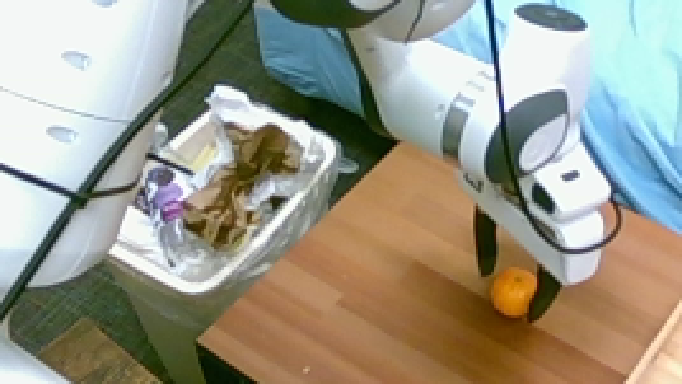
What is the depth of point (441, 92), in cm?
89.5
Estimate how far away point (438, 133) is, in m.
0.897
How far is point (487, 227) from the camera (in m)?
1.126
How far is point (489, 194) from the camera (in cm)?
108.6
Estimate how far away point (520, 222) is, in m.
1.053
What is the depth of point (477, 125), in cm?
87.6
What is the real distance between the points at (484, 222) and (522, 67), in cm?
27.4
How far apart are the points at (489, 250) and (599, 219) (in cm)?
18.5
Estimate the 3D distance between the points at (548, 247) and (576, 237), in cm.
5.0
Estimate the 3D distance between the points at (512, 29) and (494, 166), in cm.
13.5
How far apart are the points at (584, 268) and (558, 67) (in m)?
0.215
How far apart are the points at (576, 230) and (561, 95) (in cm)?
14.6
